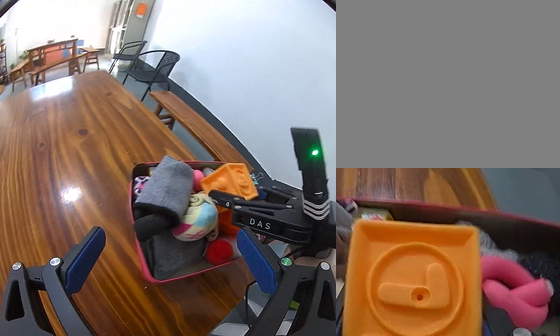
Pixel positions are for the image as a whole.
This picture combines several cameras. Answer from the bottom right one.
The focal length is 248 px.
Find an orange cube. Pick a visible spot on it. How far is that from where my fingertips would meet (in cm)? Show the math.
Where the fingertips would meet: at (413, 292), depth ≈ 12.9 cm
Orange cube: at (411, 286), depth ≈ 8.6 cm
Ahead = object depth - fingertip depth = 8.6 - 12.9 = -4.3 cm
Right of the fingertips ≈ -0.1 cm
Down from the fingertips ≈ -1.4 cm
Distance = √(ahead² + right² + down²) = √((-4.3)² + (-0.1)² + (-1.4)²) = 4.5 cm
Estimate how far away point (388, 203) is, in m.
0.199
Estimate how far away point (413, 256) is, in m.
0.093
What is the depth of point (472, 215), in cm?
18.4
